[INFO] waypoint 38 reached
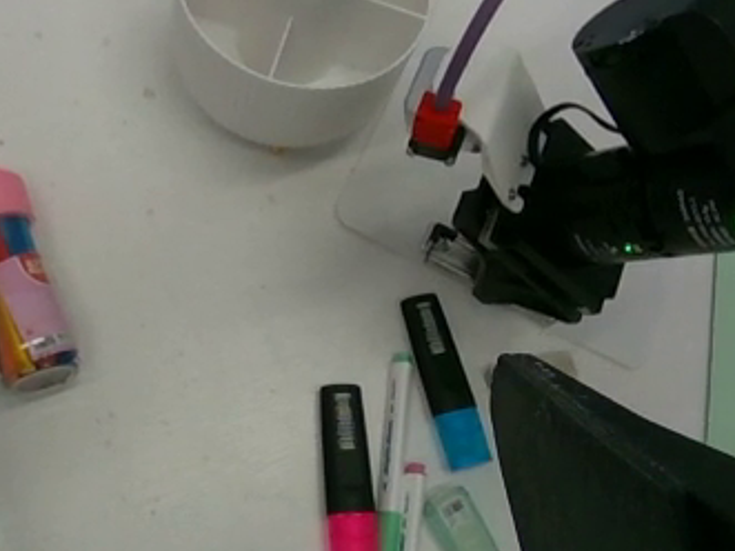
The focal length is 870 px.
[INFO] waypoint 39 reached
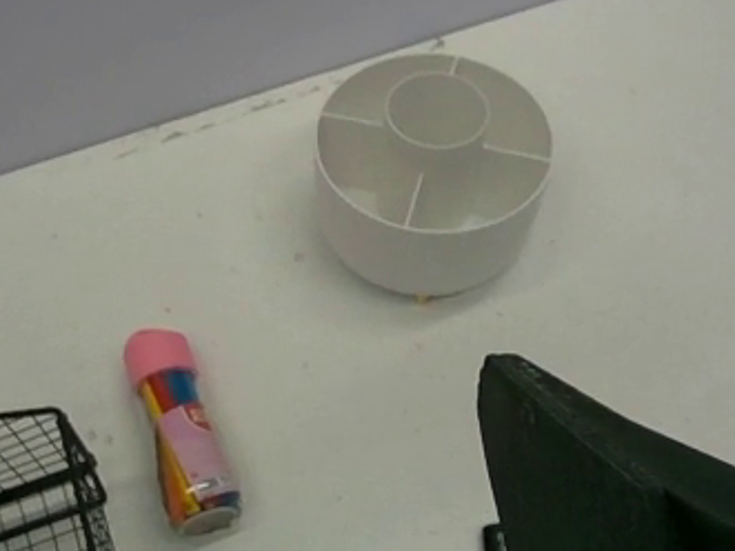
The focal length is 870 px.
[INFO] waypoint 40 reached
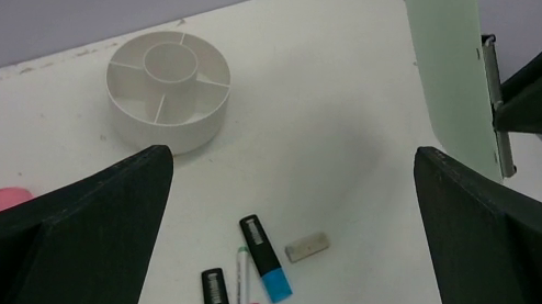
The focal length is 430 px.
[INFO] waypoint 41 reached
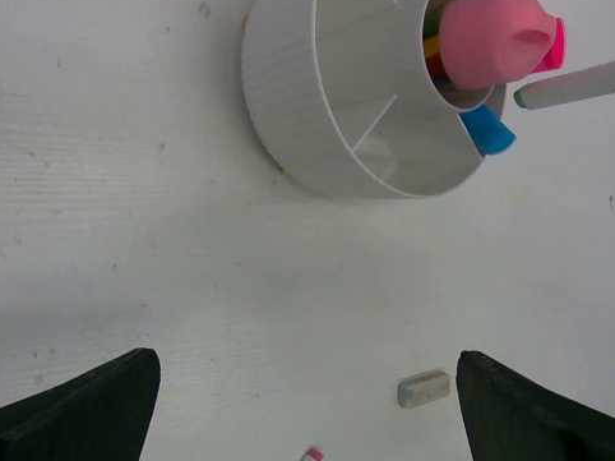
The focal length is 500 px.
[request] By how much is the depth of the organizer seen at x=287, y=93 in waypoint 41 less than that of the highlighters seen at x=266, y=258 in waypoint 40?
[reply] 25.0 centimetres
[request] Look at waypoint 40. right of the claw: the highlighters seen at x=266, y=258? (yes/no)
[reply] no
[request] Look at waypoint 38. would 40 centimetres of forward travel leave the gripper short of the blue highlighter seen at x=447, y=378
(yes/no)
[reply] no
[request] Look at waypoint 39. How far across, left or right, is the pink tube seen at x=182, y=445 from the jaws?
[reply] left 3.9 centimetres
